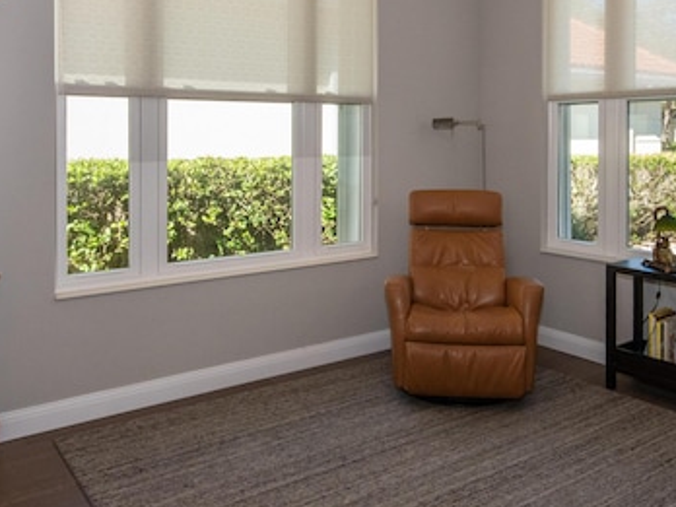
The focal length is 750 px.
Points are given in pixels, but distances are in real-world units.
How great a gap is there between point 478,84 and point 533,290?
2.06m

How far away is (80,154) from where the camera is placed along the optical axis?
3878 mm

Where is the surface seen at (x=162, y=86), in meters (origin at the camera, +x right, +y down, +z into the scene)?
(-0.91, -0.87, 3.98)

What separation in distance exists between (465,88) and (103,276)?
2863 mm

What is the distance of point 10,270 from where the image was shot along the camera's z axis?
12.0ft

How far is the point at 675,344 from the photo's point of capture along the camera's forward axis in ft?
13.1

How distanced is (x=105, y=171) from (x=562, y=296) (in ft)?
9.80

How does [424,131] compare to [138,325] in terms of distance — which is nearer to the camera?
[138,325]

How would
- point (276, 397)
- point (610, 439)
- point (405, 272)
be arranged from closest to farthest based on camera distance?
point (610, 439) → point (276, 397) → point (405, 272)

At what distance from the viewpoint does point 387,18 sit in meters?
4.92

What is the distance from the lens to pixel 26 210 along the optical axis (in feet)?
12.1

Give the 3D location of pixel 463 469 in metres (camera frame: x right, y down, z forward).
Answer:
(0.54, 0.94, 3.18)

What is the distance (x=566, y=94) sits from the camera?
15.7 ft

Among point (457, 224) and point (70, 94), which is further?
point (457, 224)

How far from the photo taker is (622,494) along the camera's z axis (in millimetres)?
2905

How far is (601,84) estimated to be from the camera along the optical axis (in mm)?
4554

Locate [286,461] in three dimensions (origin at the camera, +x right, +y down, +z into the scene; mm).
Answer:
(-228, 929, 3311)

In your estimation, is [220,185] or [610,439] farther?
[220,185]

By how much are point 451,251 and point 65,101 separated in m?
2.27

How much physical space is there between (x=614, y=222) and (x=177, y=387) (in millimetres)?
2824

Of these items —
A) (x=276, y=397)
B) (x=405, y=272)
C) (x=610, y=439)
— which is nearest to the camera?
(x=610, y=439)

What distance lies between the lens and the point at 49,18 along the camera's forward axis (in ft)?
12.0

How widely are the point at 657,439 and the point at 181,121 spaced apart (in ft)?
9.72
